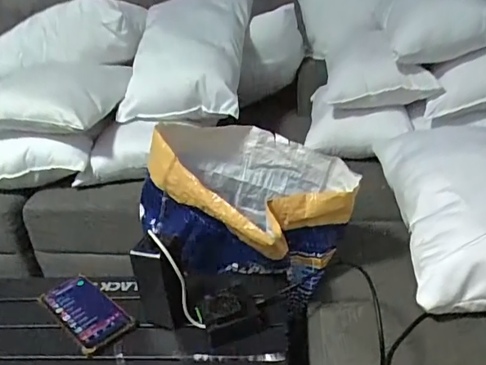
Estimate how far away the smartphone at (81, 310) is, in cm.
70.9
